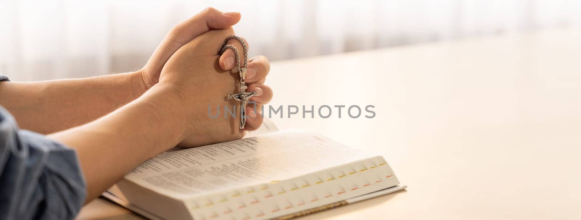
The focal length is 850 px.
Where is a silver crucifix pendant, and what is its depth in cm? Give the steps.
Location: (243, 97)
Endpoints: (242, 128), (243, 68)
Size in pixels = √((243 - 242)² + (128 - 68)²) = 60 px
Actual size ≈ 4.7 cm
Distance = focal length · actual size / size in pixels = 850 · 4.7 / 60 = 66.6 cm
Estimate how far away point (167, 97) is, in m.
0.628
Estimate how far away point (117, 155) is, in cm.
53.9
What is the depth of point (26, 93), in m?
0.681
